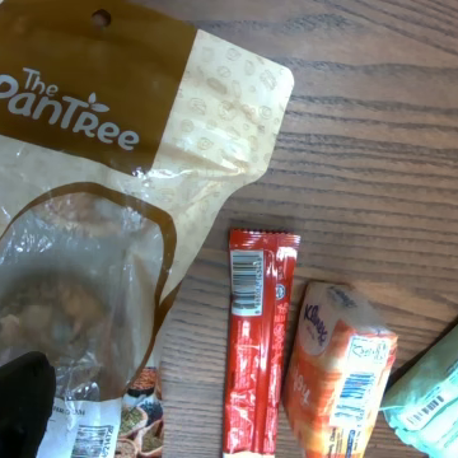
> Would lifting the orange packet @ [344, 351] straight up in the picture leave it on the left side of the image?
no
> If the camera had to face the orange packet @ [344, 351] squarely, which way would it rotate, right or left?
right
